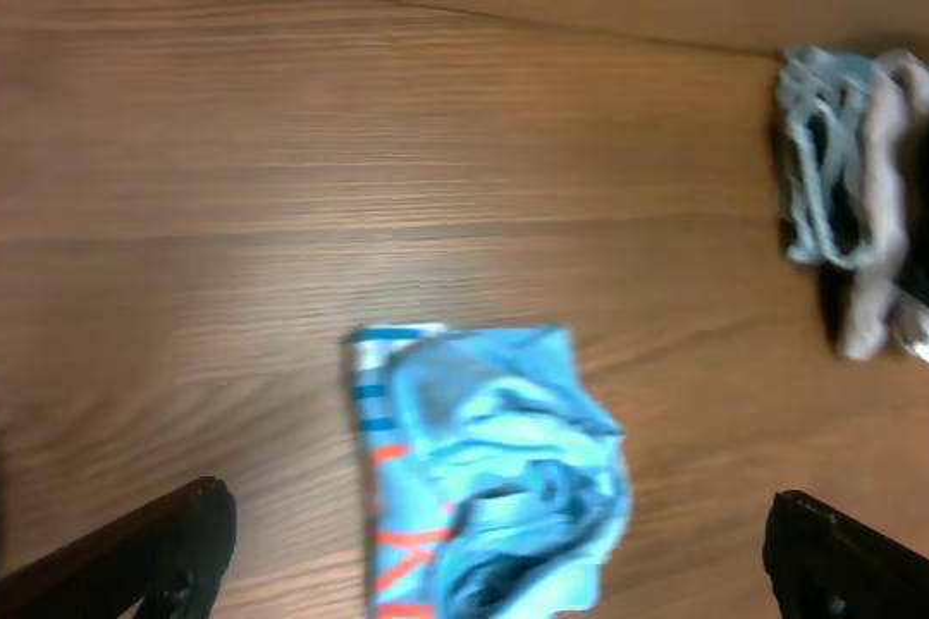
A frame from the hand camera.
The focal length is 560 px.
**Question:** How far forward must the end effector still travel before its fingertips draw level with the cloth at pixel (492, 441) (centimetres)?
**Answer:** roughly 19.5 cm

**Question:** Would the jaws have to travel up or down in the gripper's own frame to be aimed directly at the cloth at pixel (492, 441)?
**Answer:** down

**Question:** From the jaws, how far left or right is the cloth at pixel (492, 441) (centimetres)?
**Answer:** left: 0.7 cm

